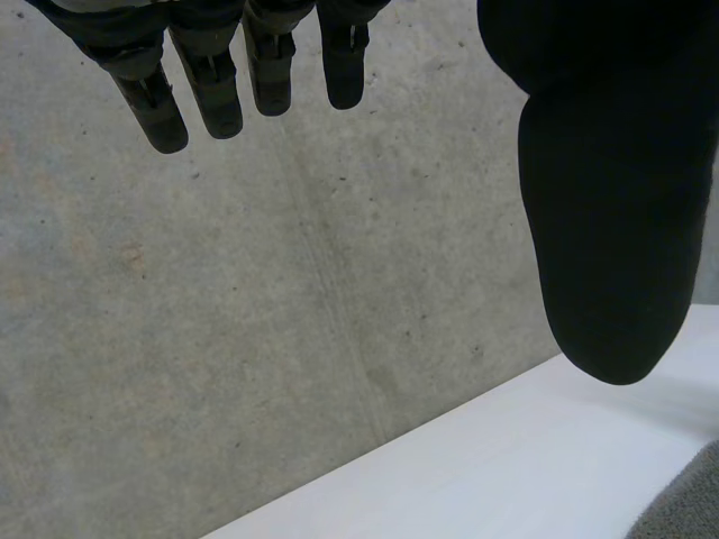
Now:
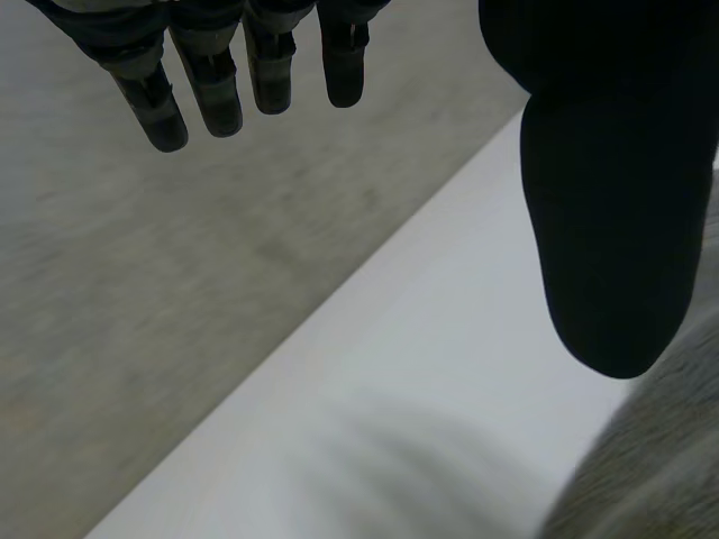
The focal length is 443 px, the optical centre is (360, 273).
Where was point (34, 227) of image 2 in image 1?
[219, 309]
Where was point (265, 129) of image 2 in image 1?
[408, 275]
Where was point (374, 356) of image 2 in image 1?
[435, 524]
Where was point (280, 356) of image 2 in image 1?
[355, 470]
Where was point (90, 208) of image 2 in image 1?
[259, 305]
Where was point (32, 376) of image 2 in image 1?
[175, 418]
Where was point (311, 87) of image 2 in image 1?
[457, 248]
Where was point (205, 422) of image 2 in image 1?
[277, 501]
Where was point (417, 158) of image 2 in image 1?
[530, 329]
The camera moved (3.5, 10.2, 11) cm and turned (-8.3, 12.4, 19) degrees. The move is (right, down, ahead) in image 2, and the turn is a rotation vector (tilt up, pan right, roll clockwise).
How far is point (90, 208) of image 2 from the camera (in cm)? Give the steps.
Same point in image 1: (259, 305)
Lens distortion: small
Corrected for the turn = (259, 305) rotated by (8.3, -12.4, -19) degrees = (160, 292)
Shift in y = 292 - 208 = 84 px
Pixels from centre = 292 - 273 = 19 px
Depth = (focal length * move down - pixels from centre * move ahead) / shift = (443 * 10.2 - 19 * 11) / 84 = (4518.6 - 209) / 84 = 4309.6 / 84 = 51.3 cm
